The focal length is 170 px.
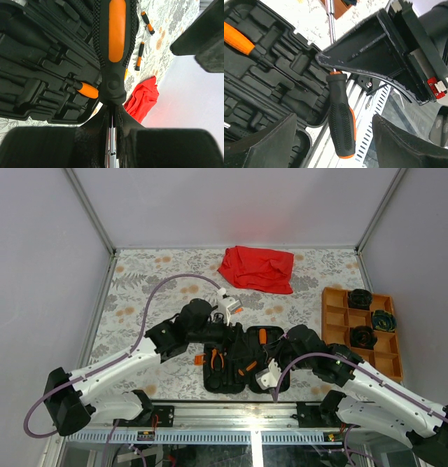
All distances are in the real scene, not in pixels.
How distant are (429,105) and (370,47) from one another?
52.7 centimetres

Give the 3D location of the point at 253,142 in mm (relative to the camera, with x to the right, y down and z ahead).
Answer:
(-39, 28, 80)

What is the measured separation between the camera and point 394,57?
17.5 cm

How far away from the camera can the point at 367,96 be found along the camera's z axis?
45.0 centimetres

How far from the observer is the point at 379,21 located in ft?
0.559

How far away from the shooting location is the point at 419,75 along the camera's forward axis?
0.154m

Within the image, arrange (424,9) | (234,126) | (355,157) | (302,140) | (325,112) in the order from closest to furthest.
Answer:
(234,126) → (302,140) → (325,112) → (355,157) → (424,9)

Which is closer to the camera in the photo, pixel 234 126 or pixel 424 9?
pixel 234 126

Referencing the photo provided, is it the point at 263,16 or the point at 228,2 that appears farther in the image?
the point at 263,16

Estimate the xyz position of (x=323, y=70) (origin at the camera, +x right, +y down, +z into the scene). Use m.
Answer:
(-0.026, -0.028, 0.369)

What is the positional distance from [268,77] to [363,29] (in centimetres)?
19.6

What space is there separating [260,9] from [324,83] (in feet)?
0.587

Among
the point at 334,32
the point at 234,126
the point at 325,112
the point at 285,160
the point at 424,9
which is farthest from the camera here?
the point at 424,9

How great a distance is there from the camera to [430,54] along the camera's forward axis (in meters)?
0.148

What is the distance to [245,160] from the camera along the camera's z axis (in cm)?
6.4

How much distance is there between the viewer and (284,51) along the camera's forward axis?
0.326m

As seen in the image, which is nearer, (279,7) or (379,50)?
(379,50)

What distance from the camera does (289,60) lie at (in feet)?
1.088

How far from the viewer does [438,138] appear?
0.561 ft

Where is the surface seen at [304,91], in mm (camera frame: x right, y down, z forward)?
(-63, 15, 341)

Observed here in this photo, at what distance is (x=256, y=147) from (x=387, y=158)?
0.235 ft

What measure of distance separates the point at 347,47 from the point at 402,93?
7.7 cm

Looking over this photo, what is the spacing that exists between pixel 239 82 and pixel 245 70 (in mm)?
29
